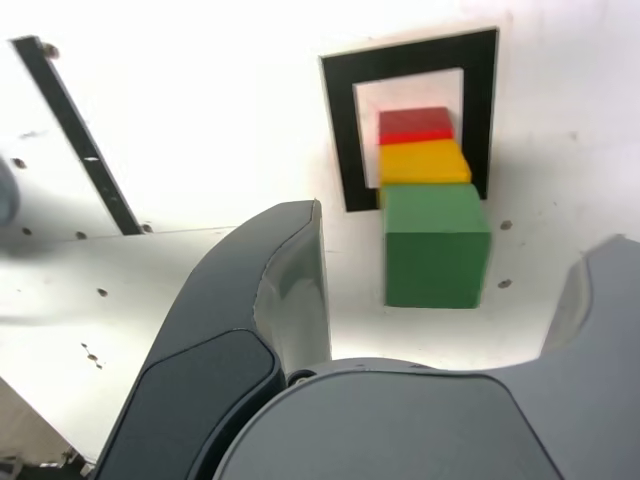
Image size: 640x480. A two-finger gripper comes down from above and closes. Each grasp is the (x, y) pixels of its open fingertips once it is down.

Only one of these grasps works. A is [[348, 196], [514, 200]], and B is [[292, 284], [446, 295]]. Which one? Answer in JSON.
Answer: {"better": "A", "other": "misses"}

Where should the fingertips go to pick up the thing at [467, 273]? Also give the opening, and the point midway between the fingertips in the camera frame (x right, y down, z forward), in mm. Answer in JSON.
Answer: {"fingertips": [[357, 226], [499, 223]], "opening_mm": 61, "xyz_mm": [48, -7, 172]}

